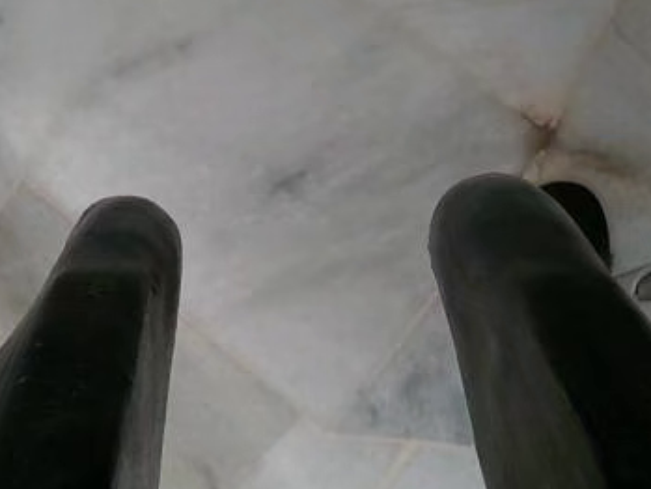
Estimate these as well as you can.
In the real scene, the surface at 221,32 and the surface at 416,346 are separated by 12.3 inches, point to point.
The distance from the camera to the surface at 221,32 is 25.5 inches.
The surface at 416,346 is at a depth of 25.2 inches.
The straight-line distance between the surface at 107,0 and the surface at 415,340 is 15.8 inches.
The surface at 622,232 has a depth from the camera of 24.4 inches.
In camera coordinates, the surface at 627,215 has a depth of 24.3 inches.
